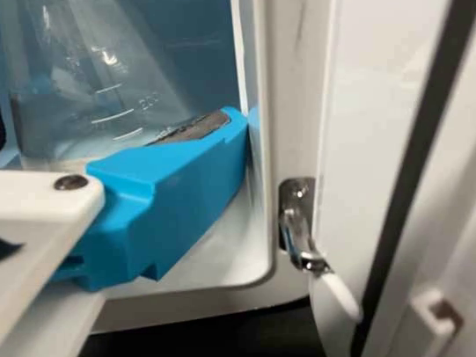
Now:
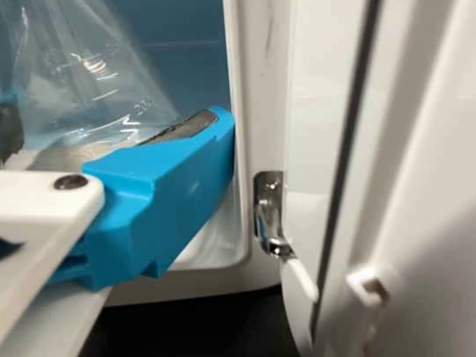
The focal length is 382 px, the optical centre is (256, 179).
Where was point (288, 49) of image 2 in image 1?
[323, 37]
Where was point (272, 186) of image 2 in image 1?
[299, 194]
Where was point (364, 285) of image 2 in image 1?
[431, 308]
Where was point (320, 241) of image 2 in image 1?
[369, 256]
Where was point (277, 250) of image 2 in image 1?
[309, 265]
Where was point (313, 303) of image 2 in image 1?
[357, 325]
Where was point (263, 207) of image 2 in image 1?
[290, 218]
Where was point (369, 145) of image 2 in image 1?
[452, 144]
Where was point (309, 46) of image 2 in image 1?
[358, 29]
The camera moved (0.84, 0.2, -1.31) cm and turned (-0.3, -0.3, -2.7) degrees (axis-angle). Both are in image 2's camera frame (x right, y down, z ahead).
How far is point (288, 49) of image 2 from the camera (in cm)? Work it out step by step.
In image 1: (323, 37)
Lens distortion: small
Corrected for the turn = (323, 37) rotated by (0.3, 0.3, 2.7) degrees = (332, 38)
Shift in x = 332 − 288 = 44 px
Pixels from centre = 332 − 256 = 76 px
Depth = (focal length × move right − pixels from centre × move ahead) ÷ shift = (382 × 0.84 − 76 × (-1.31)) ÷ 44 = (320.88 − (-99.56)) ÷ 44 = 420.44 ÷ 44 = 9.6 cm
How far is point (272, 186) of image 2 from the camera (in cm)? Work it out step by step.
In image 1: (299, 194)
Lens distortion: small
Corrected for the turn = (299, 194) rotated by (0.3, 0.3, 2.7) degrees = (300, 194)
Shift in x = 300 − 272 = 28 px
Pixels from centre = 300 − 256 = 44 px
Depth = (focal length × move right − pixels from centre × move ahead) ÷ shift = (382 × 0.84 − 44 × (-1.31)) ÷ 28 = (320.88 − (-57.64)) ÷ 28 = 378.52 ÷ 28 = 13.5 cm
